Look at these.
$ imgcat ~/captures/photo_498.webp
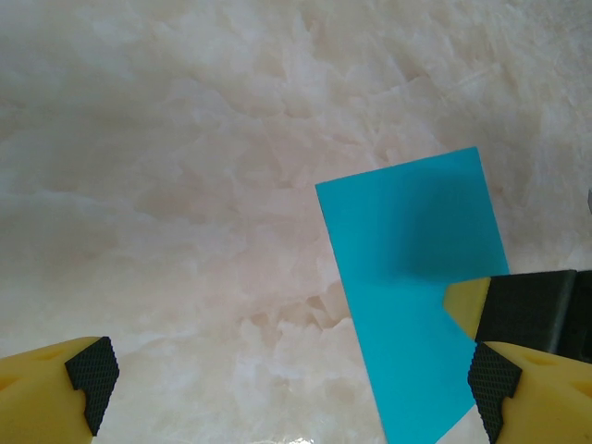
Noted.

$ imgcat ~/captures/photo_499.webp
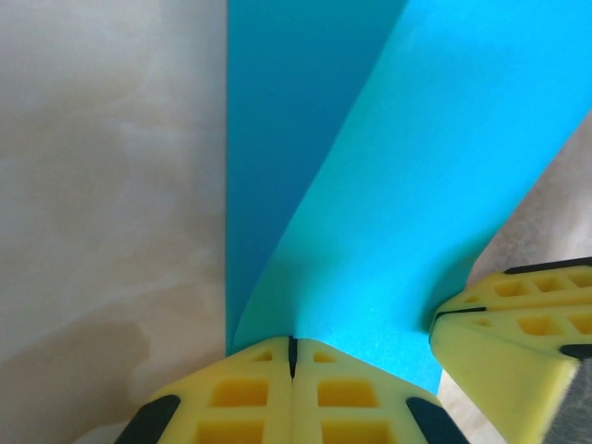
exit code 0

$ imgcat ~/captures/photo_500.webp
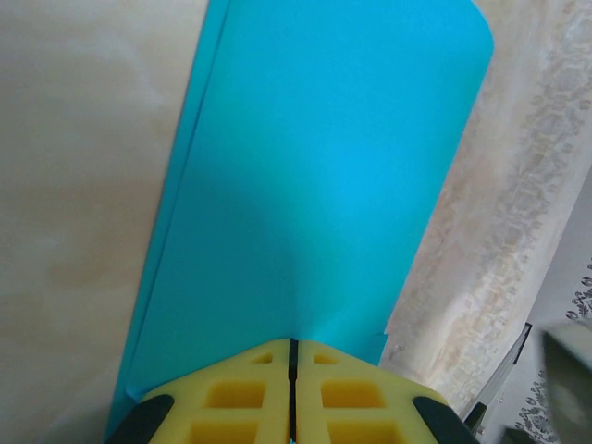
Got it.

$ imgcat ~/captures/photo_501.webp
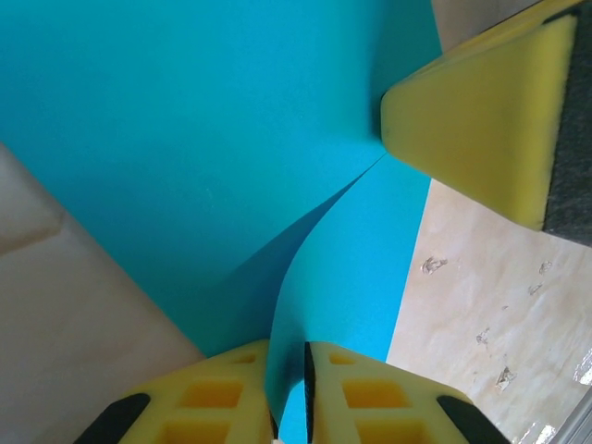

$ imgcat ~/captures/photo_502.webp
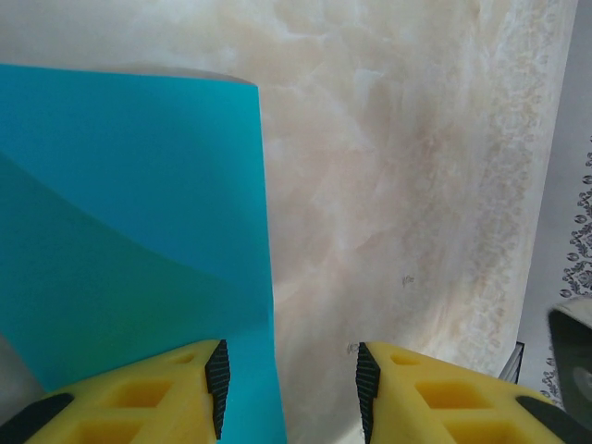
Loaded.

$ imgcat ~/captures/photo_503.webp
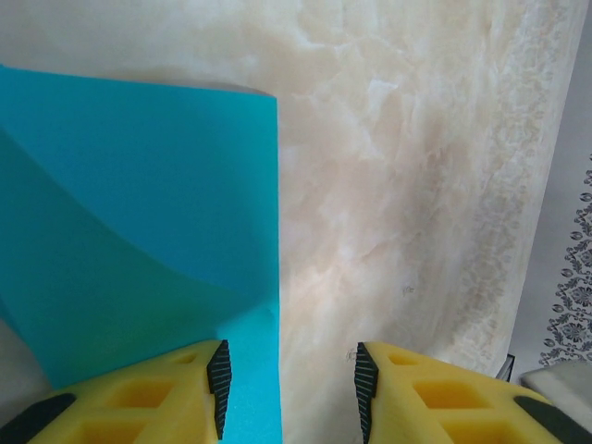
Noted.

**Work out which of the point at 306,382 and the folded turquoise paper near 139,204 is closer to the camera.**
The folded turquoise paper near 139,204.

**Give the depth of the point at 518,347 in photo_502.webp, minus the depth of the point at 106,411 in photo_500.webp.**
53.9 centimetres.

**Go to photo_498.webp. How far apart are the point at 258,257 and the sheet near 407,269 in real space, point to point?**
Approx. 11.7 centimetres.

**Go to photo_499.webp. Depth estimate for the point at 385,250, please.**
Approx. 10.4 centimetres.

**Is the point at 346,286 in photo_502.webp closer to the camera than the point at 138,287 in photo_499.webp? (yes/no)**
No.

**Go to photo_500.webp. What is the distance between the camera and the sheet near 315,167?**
Approx. 7.7 centimetres.

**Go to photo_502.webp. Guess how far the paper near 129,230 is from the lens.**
Approx. 7.2 centimetres.

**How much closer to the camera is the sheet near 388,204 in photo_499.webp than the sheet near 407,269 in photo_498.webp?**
15.8 centimetres.

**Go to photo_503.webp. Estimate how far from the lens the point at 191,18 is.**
Approx. 7.3 centimetres.

